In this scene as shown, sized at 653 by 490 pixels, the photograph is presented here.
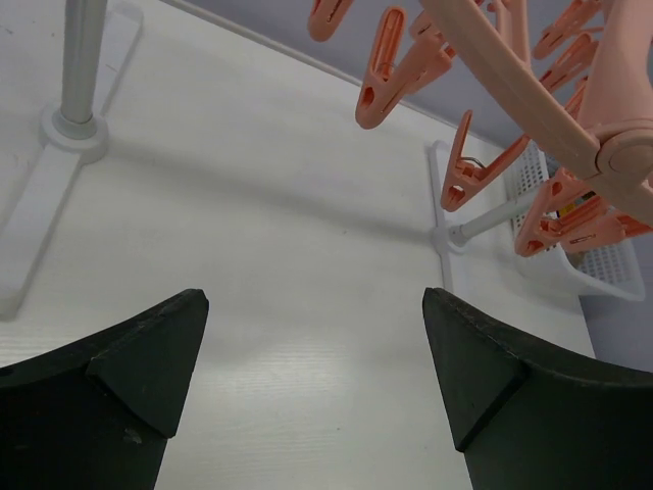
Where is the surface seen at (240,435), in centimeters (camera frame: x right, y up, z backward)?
(-8.5, -17.6, -37.8)

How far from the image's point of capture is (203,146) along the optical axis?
46.8cm

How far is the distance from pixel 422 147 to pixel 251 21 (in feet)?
1.111

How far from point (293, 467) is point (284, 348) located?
0.116m

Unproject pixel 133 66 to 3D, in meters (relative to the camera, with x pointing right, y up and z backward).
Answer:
(-0.226, 0.212, -0.456)

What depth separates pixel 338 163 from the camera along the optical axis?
1.887ft

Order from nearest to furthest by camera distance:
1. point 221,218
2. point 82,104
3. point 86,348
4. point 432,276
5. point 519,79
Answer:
point 86,348 < point 519,79 < point 82,104 < point 221,218 < point 432,276

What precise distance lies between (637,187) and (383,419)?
1.144 feet

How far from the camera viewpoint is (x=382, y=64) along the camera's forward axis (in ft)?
0.857

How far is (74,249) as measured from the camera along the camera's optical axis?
0.360 m

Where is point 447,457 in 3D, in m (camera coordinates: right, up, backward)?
(0.148, -0.259, -0.496)

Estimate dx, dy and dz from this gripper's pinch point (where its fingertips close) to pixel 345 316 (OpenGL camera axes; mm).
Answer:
(25, -65, -340)

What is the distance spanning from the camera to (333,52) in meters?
0.633

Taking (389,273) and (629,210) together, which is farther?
(389,273)

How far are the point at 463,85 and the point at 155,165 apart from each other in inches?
21.60

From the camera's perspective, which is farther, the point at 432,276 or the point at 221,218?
the point at 432,276

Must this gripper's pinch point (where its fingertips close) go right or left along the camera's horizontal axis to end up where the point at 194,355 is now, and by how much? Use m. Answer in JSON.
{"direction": "left", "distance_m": 0.040}

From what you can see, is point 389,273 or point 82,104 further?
point 389,273

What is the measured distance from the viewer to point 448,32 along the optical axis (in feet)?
0.663

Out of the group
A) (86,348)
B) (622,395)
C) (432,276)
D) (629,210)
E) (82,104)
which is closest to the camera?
(622,395)

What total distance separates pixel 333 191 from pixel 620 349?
66.4cm

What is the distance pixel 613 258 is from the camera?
30.72 inches

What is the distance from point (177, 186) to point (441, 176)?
1.421ft

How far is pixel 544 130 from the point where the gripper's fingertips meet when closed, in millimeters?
169

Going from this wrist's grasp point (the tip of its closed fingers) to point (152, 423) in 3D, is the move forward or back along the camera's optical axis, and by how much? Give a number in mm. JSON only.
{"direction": "back", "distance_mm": 45}

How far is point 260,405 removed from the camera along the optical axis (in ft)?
1.306

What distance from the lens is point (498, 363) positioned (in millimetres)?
84
